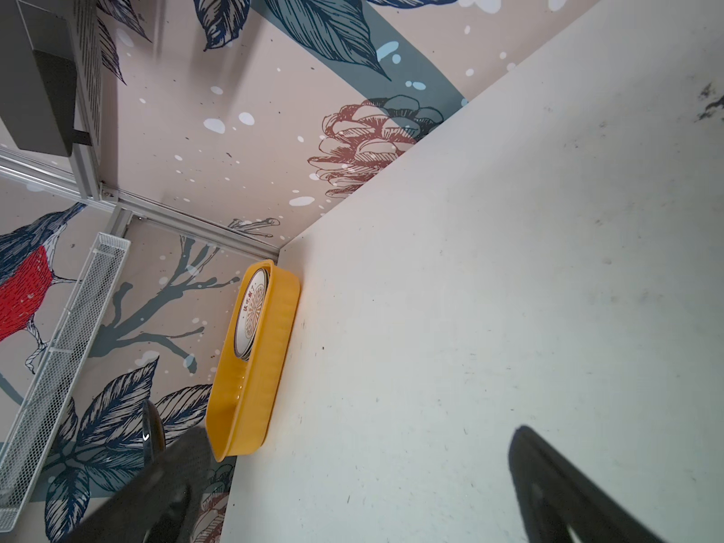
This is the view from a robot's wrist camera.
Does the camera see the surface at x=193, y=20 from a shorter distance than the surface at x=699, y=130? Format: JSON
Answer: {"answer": false}
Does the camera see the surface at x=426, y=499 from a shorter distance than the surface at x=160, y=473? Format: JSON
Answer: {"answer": false}
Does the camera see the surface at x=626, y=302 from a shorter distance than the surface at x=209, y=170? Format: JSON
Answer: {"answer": true}
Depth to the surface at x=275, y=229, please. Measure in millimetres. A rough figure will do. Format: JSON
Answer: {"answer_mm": 760}
